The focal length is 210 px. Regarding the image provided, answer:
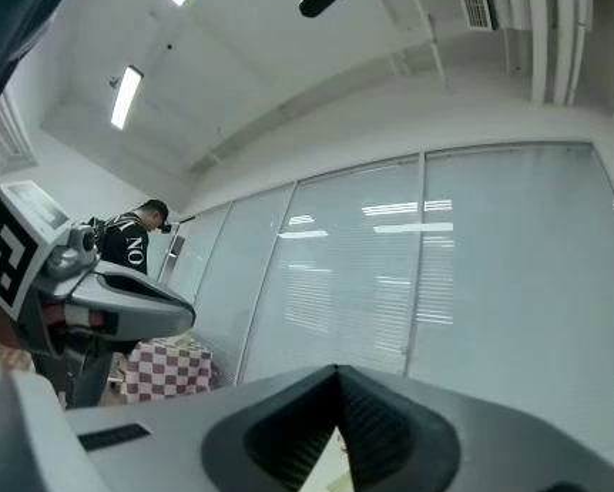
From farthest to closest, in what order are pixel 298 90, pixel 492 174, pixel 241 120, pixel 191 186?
1. pixel 191 186
2. pixel 241 120
3. pixel 298 90
4. pixel 492 174

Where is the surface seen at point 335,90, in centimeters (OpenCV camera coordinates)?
(27.3, -175.8, 213.4)

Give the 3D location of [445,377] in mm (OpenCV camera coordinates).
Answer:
(565, 554, 696)

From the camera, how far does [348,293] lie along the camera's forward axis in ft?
3.792

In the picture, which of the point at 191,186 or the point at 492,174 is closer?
the point at 492,174

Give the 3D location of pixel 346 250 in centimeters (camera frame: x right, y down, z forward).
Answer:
(24.1, 2.5, 128.7)

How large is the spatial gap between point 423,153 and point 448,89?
2.708ft

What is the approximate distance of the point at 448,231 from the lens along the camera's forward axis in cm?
95.7

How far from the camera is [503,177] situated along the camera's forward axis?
0.861 metres

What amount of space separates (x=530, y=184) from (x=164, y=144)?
4822 mm

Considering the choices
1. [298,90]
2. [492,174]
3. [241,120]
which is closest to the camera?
[492,174]

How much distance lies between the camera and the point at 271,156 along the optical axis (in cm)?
248.0

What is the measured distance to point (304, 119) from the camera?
8.069 ft

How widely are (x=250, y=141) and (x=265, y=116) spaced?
59.2cm

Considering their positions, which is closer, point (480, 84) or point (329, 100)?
point (480, 84)

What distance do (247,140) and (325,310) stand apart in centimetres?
295.9

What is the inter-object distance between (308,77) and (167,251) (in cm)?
350.1

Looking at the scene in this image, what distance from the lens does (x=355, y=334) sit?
102.7 cm

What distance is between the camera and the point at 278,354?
4.129 feet

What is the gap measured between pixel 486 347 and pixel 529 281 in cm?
34.6

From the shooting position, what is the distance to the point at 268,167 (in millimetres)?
2383

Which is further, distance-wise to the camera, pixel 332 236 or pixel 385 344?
pixel 332 236

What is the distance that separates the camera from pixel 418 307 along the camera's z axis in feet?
2.958
